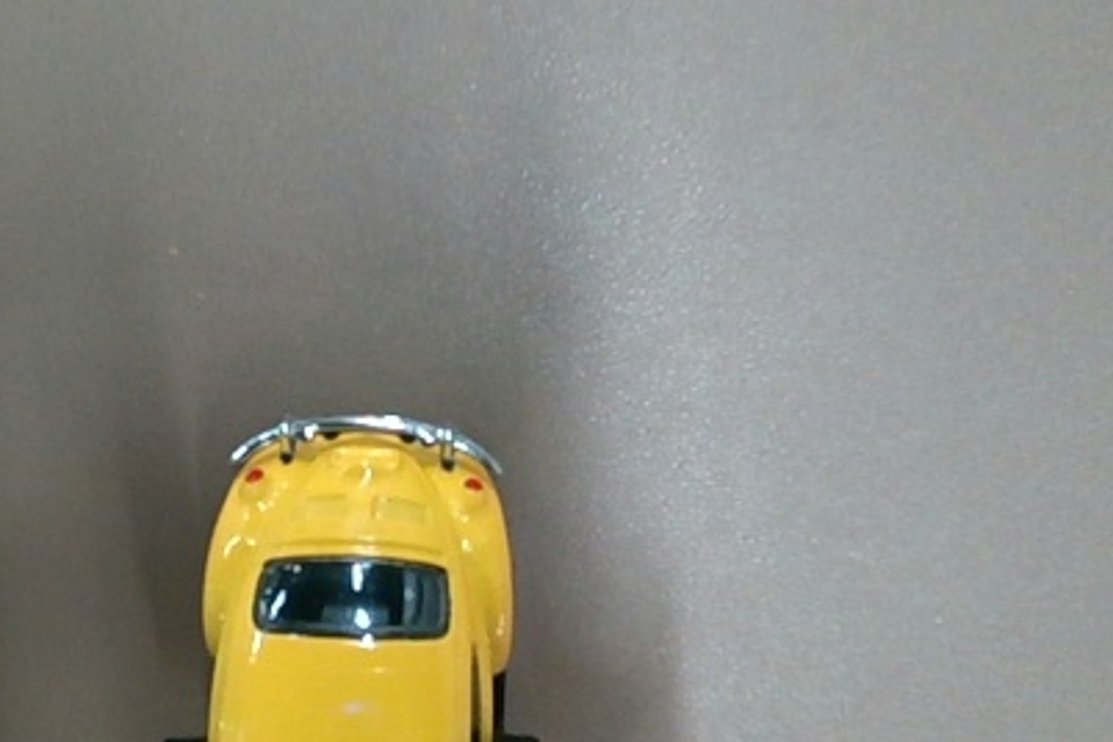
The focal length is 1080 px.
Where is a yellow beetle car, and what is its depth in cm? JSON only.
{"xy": [358, 602], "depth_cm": 13.8}
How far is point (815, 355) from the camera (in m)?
0.166
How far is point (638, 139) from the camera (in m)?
0.166
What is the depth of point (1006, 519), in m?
0.165
